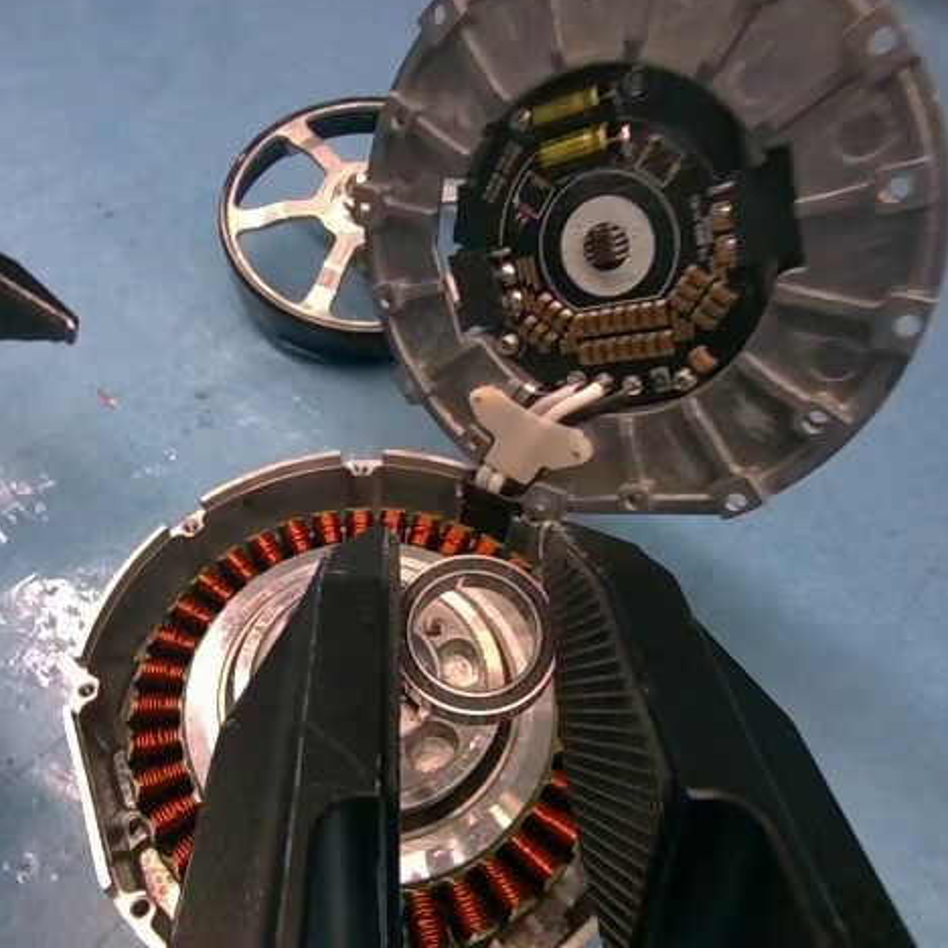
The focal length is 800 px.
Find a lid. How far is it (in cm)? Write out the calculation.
Position in the image: (697, 260)
Endpoints: (367, 246), (946, 246)
Span in the image = 946 − 367 = 579 px
Actual span ≈ 9.0 cm
Depth = focal length × actual span ÷ span in the image = 800 × 9.0 ÷ 579 = 12.4 cm
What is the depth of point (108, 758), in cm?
12.7
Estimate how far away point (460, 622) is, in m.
0.111
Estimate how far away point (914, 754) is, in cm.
15.5
